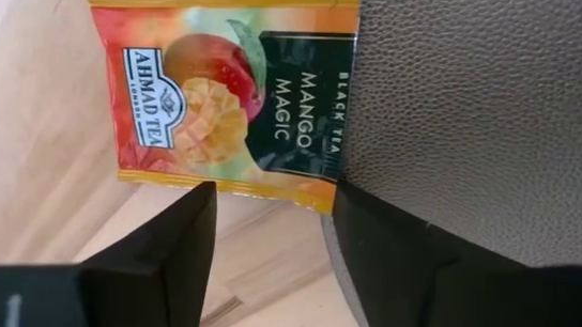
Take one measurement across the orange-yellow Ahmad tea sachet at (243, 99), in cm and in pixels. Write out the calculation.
Real size: about 7.3 cm
Edge pixels: (111, 102), (346, 98)
Size in the image = sqrt((346 - 111)^2 + (102 - 98)^2) = 235 px
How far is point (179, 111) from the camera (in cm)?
10.6
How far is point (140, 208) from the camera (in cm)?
13.1
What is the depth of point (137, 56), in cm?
10.3
